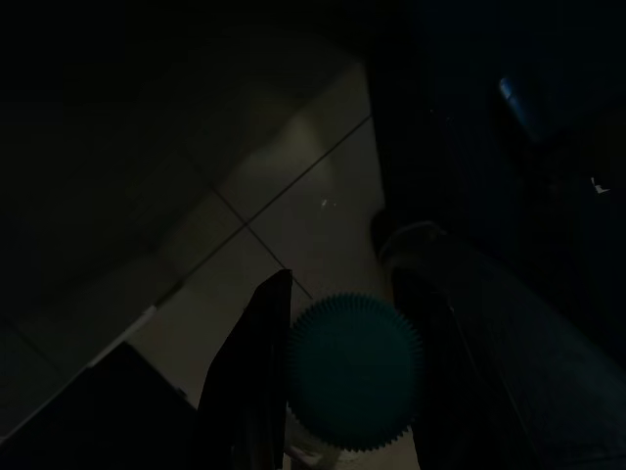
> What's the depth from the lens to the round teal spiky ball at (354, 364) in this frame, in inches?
3.0 in.
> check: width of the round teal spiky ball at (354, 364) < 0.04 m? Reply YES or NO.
YES.
